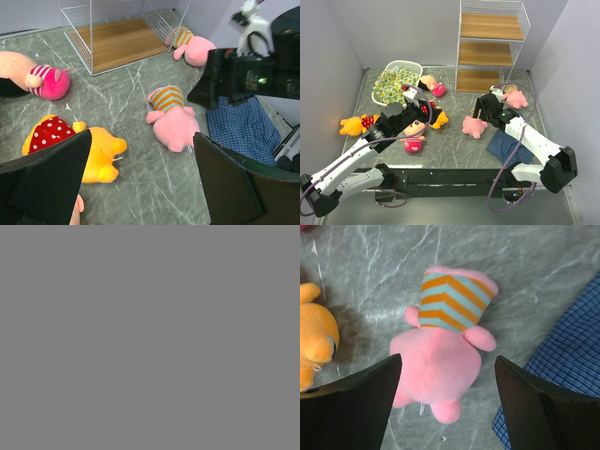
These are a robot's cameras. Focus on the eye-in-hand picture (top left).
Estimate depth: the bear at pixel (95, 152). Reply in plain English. In this image, the depth of the bear at pixel (95, 152) is roughly 0.342 metres.
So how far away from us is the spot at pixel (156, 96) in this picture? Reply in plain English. Along the camera's viewing axis, the spot at pixel (156, 96) is 0.486 metres out.
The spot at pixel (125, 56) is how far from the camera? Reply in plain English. The camera is separated from the spot at pixel (125, 56) by 0.590 metres.
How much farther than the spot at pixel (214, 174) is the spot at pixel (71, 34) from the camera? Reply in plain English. The distance from the camera to the spot at pixel (71, 34) minus the distance to the spot at pixel (214, 174) comes out to 0.457 metres.
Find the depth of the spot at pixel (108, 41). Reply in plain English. The range from the camera to the spot at pixel (108, 41) is 0.605 metres.
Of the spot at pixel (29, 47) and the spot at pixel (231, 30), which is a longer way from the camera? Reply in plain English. Of the two, the spot at pixel (29, 47) and the spot at pixel (231, 30), the farther is the spot at pixel (231, 30).
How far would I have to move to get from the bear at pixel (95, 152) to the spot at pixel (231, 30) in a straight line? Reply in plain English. As the crow flies, the bear at pixel (95, 152) to the spot at pixel (231, 30) is 0.679 metres.
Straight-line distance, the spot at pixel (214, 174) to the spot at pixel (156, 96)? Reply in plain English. The spot at pixel (156, 96) lies at a distance from the spot at pixel (214, 174) of about 0.394 metres.
